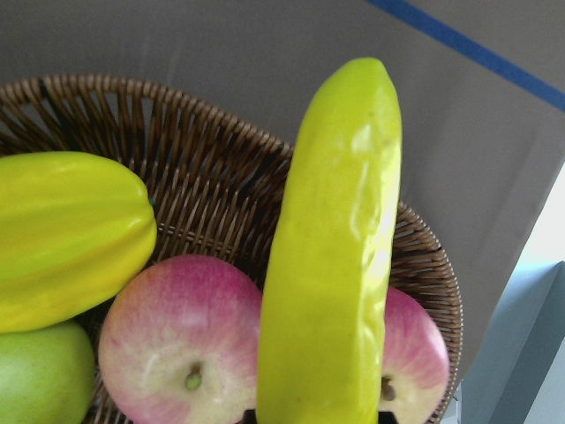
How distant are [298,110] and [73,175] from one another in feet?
0.416

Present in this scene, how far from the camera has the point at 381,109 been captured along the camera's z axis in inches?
5.23

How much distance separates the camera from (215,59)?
22.1 centimetres

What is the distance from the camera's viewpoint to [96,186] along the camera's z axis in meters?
0.166

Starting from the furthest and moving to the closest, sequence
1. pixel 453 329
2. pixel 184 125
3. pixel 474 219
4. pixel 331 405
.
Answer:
pixel 474 219, pixel 453 329, pixel 184 125, pixel 331 405

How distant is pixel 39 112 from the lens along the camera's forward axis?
17.4 cm

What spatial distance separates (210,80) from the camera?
223 millimetres

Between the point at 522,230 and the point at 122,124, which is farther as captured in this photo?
the point at 522,230

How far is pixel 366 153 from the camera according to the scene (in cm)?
12.8

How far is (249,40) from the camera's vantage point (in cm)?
22.2

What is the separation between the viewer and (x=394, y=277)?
0.252 m

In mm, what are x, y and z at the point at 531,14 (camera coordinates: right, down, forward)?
(157, -124, 255)

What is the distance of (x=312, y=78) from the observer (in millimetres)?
235

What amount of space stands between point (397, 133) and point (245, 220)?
121mm

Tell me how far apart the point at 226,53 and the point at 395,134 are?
12.5cm

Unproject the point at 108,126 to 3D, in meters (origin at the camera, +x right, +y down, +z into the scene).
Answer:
(-0.082, -0.039, 0.191)

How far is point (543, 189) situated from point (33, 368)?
0.324 metres

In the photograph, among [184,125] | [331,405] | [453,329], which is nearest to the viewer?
[331,405]

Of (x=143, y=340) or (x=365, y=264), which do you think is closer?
(x=365, y=264)

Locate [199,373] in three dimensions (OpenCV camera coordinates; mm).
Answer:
(-35, 69, 172)

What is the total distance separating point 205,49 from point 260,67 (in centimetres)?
3.1

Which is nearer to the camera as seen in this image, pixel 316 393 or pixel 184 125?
pixel 316 393

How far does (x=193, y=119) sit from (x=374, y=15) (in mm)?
126
